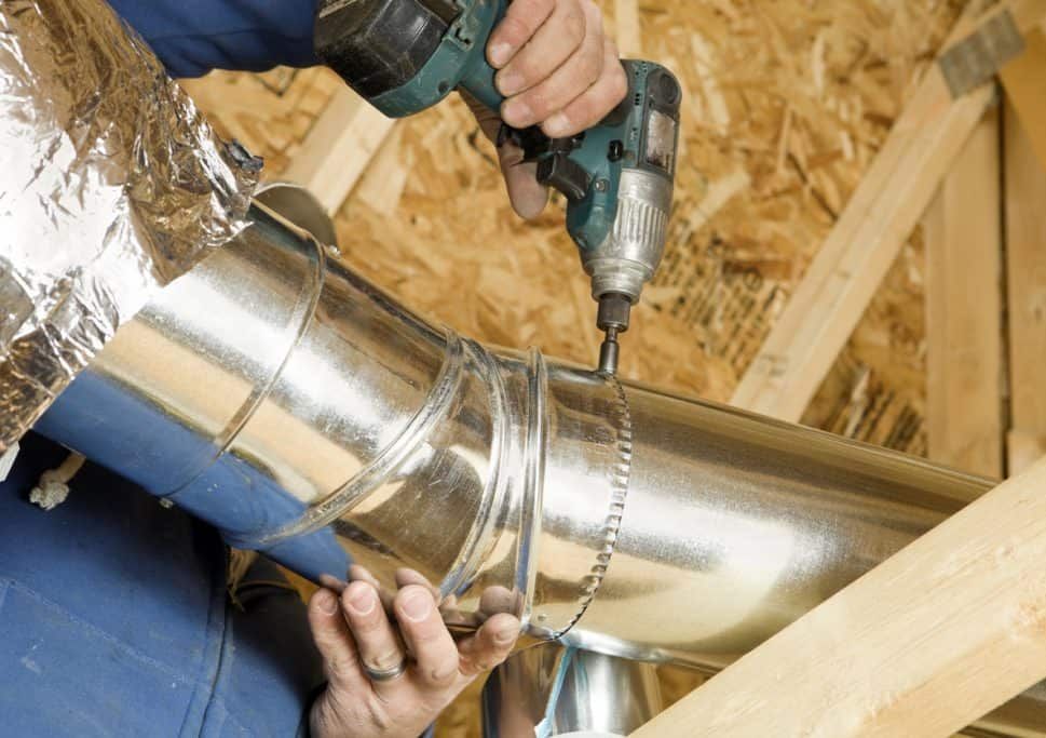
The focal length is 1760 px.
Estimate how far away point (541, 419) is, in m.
1.04
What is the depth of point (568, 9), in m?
1.09
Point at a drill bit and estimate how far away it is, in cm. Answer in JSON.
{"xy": [612, 329], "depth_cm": 112.0}
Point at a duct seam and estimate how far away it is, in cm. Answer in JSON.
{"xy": [267, 387], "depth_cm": 95.2}
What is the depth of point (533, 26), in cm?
106.7
